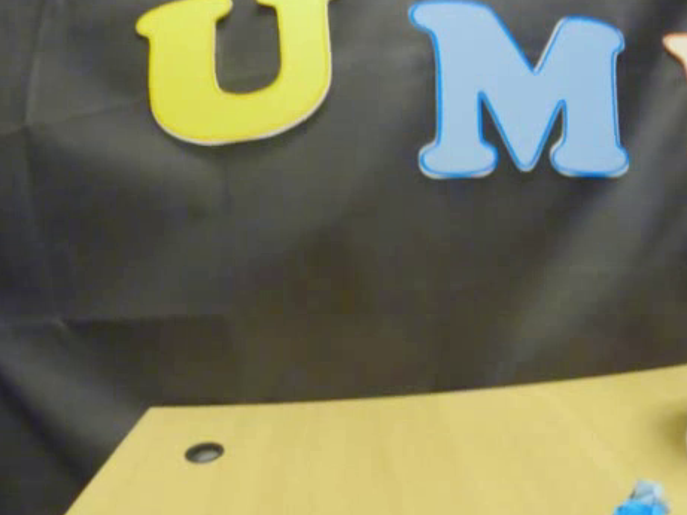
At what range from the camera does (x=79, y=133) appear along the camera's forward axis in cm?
70.2

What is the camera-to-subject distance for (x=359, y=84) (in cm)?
71.5

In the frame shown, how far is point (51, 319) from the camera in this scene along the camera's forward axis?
728mm

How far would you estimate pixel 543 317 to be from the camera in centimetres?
76.8

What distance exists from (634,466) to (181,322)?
2.422ft

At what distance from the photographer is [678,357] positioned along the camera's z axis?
0.790 meters

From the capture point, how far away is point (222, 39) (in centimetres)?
69.6

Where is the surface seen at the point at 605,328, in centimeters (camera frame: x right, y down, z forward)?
(48.2, 13.1, 76.4)

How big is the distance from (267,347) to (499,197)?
48.0 centimetres

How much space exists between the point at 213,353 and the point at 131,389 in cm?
18.0

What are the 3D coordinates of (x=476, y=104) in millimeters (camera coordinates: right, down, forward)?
(207, -285, 705)

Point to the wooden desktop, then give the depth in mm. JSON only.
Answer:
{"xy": [355, 490], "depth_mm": 503}

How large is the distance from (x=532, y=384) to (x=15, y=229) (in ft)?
3.268

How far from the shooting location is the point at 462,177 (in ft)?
2.440

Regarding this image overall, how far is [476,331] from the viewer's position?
0.779 m
